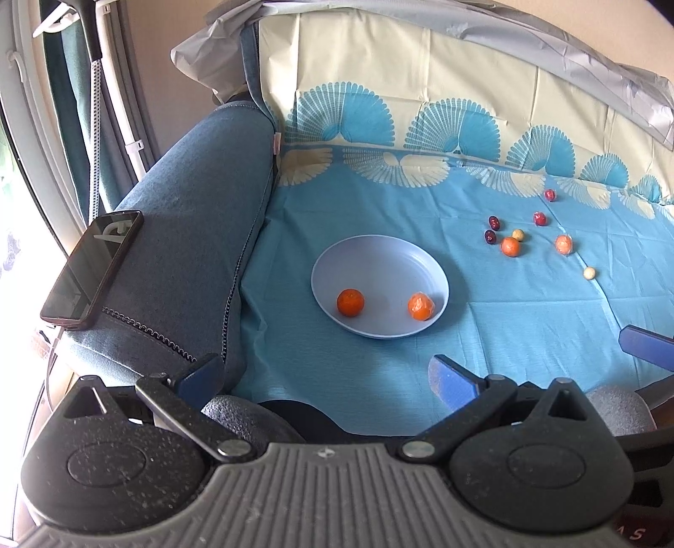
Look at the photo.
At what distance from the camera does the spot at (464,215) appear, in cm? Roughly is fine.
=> 59 centimeters
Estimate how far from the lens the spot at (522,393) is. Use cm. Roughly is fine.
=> 8 centimeters
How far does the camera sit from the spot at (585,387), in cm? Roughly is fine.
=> 32 centimeters
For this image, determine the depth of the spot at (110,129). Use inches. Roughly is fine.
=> 26 inches
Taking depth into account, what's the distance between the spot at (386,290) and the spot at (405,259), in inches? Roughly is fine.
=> 3 inches
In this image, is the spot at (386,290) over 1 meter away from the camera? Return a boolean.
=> false
